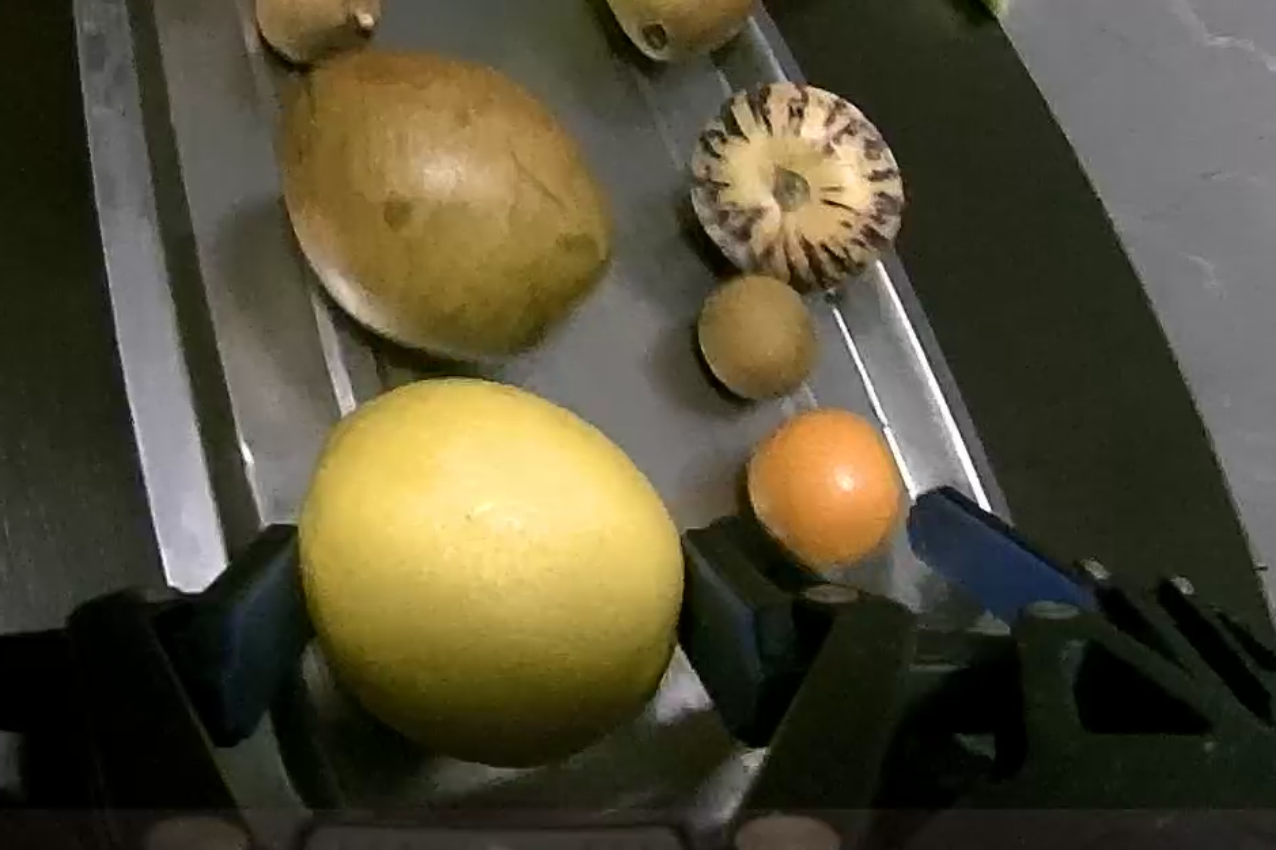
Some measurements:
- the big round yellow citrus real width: 5.1 centimeters
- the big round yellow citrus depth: 11.7 centimeters
